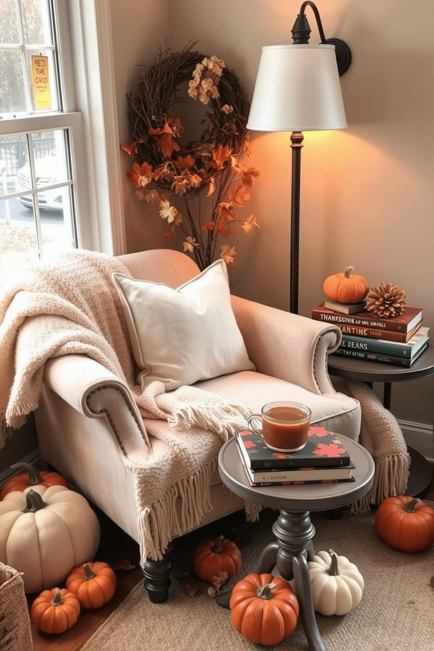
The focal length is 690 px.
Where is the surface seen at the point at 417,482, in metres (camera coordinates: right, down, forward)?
(0.72, 0.57, 2.50)

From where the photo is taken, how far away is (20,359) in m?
2.03

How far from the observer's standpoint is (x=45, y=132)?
246cm

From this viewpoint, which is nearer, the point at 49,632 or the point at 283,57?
the point at 49,632

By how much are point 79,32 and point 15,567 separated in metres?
1.81

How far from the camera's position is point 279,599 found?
1790 mm

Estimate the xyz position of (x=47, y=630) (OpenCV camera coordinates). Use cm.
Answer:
(-46, 82, 188)

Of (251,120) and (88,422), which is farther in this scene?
(251,120)

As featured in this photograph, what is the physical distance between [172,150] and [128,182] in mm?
238

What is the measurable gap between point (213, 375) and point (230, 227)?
0.88 meters

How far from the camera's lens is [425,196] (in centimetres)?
258

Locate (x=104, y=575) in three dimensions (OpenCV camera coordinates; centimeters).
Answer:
(-32, 72, 199)

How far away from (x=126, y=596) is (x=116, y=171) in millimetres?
1529

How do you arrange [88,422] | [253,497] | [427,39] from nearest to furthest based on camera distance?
[253,497] < [88,422] < [427,39]

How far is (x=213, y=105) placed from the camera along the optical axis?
2.77m

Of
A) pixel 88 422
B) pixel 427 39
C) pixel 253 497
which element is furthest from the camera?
pixel 427 39

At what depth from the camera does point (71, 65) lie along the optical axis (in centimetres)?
253

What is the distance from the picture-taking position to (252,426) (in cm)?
192

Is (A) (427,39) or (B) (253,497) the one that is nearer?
(B) (253,497)

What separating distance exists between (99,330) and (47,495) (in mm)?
535

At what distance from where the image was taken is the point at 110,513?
2078mm

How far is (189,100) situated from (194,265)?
2.47 ft

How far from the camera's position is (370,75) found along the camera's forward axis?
8.41 ft
